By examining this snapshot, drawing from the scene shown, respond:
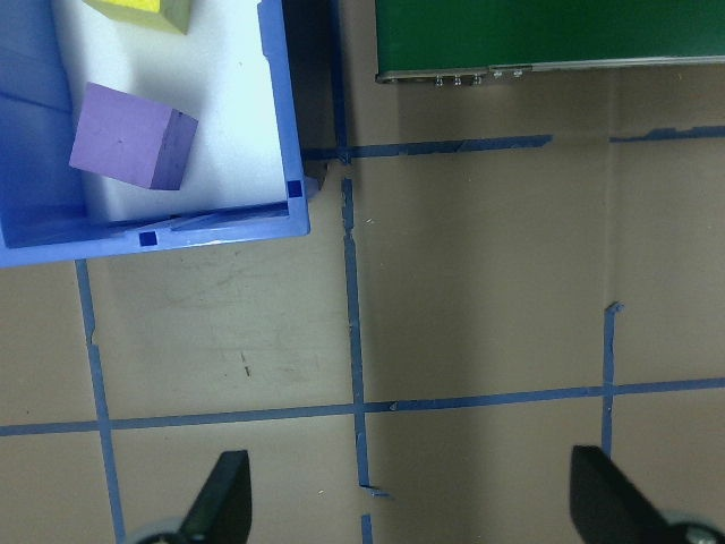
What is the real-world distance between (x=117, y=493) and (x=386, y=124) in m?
0.439

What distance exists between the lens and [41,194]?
385 millimetres

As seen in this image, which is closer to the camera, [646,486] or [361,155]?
[361,155]

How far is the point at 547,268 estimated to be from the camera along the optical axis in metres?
0.479

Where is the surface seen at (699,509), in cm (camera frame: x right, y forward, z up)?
(34.0, 53.4, -24.3)

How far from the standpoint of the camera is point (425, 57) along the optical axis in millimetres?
374

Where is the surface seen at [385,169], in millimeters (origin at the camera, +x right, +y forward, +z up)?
(16, 458, 90)

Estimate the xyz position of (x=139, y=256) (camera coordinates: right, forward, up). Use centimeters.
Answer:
(-20.3, 46.9, 1.4)

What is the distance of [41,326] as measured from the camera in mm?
480

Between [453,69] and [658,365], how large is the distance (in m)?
0.343

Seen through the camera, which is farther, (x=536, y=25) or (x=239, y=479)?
(x=536, y=25)

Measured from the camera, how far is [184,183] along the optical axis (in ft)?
1.434

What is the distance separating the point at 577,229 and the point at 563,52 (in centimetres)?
16.1

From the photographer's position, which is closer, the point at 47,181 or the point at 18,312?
the point at 47,181

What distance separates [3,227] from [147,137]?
0.110m

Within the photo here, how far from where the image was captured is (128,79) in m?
0.422

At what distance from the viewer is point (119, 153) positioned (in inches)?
14.65

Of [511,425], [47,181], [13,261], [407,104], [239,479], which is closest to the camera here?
[239,479]

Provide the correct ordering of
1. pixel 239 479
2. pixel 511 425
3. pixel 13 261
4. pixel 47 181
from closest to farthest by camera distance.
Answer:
pixel 239 479
pixel 13 261
pixel 47 181
pixel 511 425

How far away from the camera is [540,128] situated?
1.489 ft

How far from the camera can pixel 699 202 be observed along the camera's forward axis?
18.50 inches

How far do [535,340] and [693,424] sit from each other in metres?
0.186
